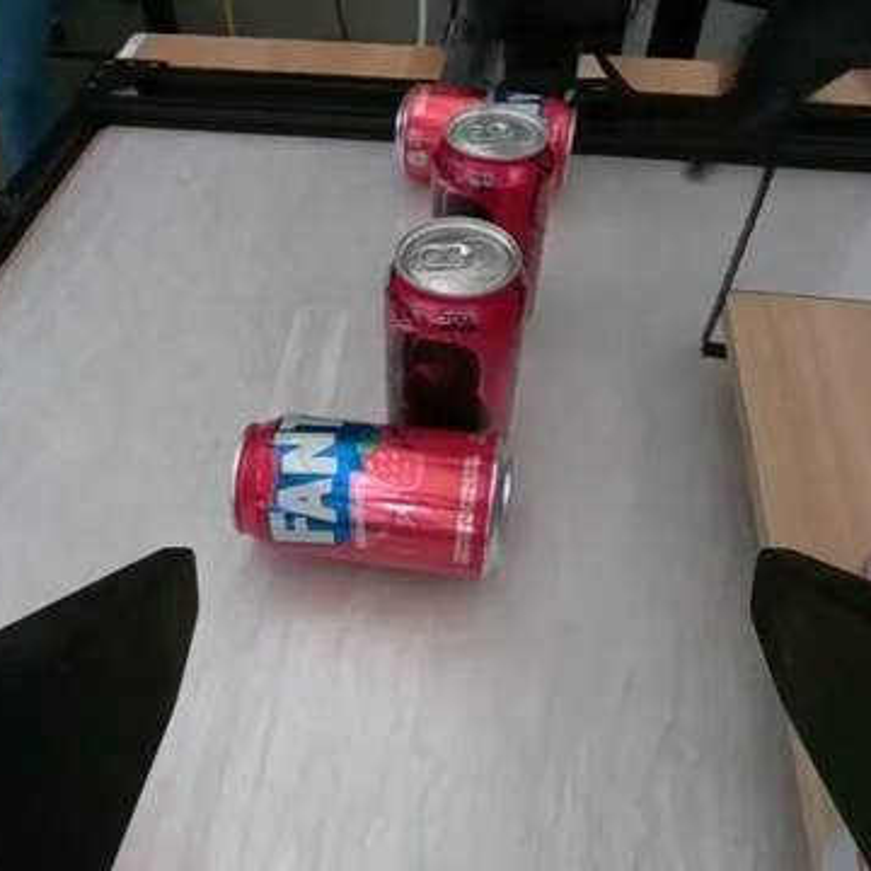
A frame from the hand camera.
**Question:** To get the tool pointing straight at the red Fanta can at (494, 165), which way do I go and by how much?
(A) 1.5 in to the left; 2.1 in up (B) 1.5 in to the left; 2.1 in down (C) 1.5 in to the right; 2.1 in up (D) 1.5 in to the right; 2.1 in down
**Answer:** C

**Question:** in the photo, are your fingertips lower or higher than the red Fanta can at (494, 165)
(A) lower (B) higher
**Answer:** A

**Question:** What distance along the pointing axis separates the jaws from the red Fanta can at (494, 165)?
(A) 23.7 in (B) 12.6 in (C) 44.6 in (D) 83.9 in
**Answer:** B

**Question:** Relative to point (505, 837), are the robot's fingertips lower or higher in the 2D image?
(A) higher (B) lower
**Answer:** A

